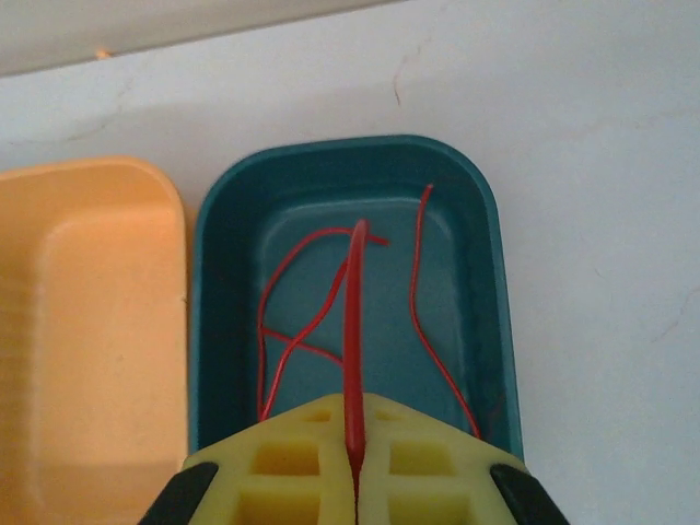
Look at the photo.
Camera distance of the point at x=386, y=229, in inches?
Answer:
11.3 in
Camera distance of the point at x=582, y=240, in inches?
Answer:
10.7 in
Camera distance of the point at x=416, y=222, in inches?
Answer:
11.2 in
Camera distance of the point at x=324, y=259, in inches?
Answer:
11.4 in
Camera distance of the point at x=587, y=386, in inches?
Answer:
10.1 in
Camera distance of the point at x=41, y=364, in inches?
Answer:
12.0 in
